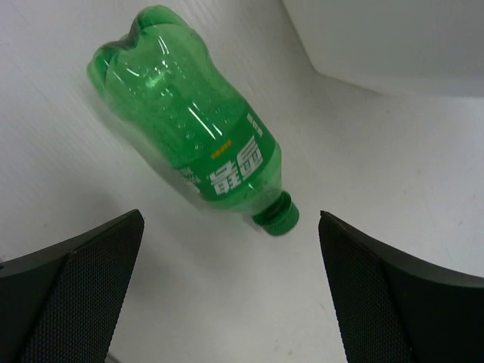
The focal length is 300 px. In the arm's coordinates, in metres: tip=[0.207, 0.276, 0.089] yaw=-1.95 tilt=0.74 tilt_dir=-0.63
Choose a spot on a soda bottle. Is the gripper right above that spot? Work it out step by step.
Soda bottle: at (178, 113)
Going straight down, the gripper lands at: (220, 205)
Gap right in the picture: about -0.024 m
Gap up in the picture: about 0.052 m
Picture right, in the arm's axes = (cos(yaw), sin(yaw)) = (cos(-1.95), sin(-1.95)) = (-0.370, -0.929)
Picture up, in the arm's axes = (-sin(yaw), cos(yaw)) = (0.929, -0.370)
Move = gap right * picture right + gap up * picture up = -0.024 * (-0.370, -0.929) + 0.052 * (0.929, -0.370) = (0.057, 0.003) m
Goal = tip + move = (0.207, 0.276) + (0.057, 0.003) = (0.264, 0.279) m
Distance to move = sqrt(0.057^2 + 0.003^2) = 0.057 m
Lined up (within 0.02 m)? 0.057 >= 0.02, so no
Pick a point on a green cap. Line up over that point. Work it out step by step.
Green cap: at (276, 215)
Going straight down, the gripper lands at: (220, 205)
Gap right in the picture: about 0.043 m
Gap up in the picture: about -0.014 m
Picture right, in the arm's axes = (cos(yaw), sin(yaw)) = (cos(-1.95), sin(-1.95)) = (-0.370, -0.929)
Picture up, in the arm's axes = (-sin(yaw), cos(yaw)) = (0.929, -0.370)
Move = gap right * picture right + gap up * picture up = 0.043 * (-0.370, -0.929) + (-0.014) * (0.929, -0.370) = (-0.029, -0.035) m
Goal = tip + move = (0.207, 0.276) + (-0.029, -0.035) = (0.178, 0.241) m
Distance to move = sqrt((-0.029)^2 + (-0.035)^2) = 0.045 m
Lined up before the move (within 0.02 m)? 0.045 >= 0.02, so no
